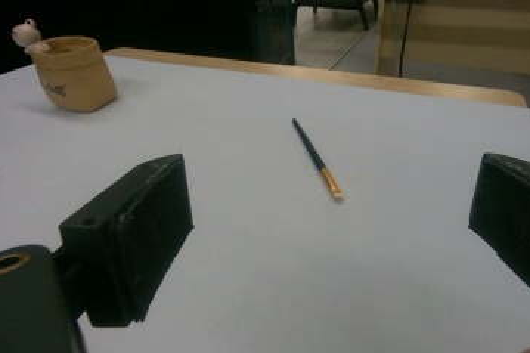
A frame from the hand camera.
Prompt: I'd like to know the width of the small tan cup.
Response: 0.078 m

